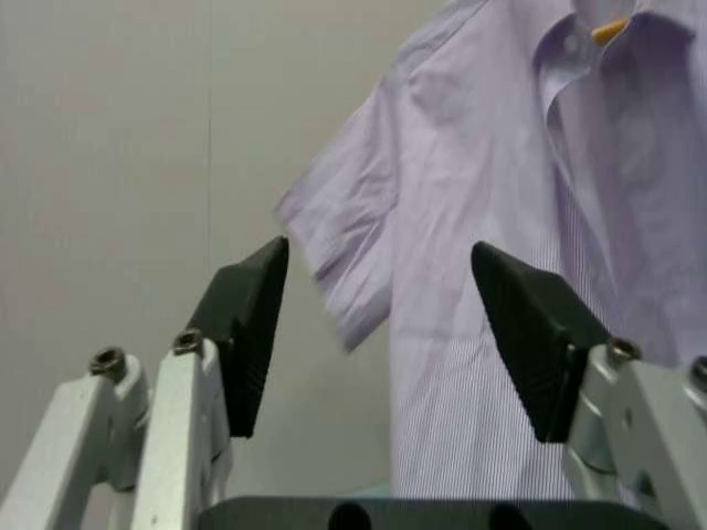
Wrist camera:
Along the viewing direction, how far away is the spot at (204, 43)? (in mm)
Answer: 651 mm.
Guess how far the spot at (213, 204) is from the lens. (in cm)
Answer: 63.1 cm.
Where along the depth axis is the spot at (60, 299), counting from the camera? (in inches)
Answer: 19.9 in.
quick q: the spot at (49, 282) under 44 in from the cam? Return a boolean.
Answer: True
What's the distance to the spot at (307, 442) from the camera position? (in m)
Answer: 0.614 m.
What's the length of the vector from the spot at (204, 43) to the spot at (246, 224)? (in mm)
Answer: 262 mm.
